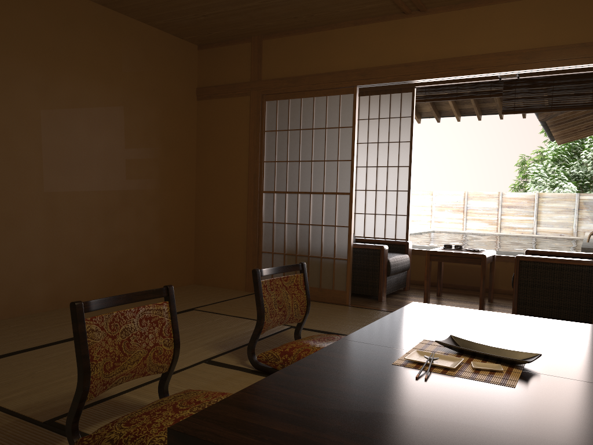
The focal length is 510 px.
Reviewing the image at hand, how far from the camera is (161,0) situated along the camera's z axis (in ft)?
13.6

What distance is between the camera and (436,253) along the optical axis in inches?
187

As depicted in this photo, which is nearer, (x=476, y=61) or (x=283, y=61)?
(x=476, y=61)

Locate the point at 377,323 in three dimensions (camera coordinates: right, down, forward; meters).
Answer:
(0.38, 0.42, 2.41)

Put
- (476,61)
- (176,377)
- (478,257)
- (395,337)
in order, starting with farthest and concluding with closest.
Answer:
1. (478,257)
2. (476,61)
3. (176,377)
4. (395,337)

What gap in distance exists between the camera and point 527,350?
2.02 metres

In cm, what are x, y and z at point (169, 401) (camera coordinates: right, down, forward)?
(-47, 63, 192)

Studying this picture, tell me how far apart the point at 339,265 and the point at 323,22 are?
3844mm

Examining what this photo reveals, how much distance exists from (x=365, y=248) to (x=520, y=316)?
230 cm

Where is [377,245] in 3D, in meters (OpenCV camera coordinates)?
(0.76, 0.12, 4.81)

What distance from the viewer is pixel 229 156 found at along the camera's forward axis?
5193 mm

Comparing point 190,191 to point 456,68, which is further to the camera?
point 190,191

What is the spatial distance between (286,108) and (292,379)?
7654mm

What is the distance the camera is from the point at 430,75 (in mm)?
4152

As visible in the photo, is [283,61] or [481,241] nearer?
[283,61]

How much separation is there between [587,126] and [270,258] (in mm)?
5712

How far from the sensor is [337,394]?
1.50 metres

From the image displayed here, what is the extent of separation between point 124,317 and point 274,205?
309cm

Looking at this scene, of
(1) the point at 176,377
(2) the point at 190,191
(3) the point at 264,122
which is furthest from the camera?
(2) the point at 190,191

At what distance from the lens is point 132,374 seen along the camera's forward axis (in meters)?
2.00

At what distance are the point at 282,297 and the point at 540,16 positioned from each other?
2808 millimetres

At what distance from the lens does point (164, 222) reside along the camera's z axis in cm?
506

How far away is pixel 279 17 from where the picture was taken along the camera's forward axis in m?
4.44
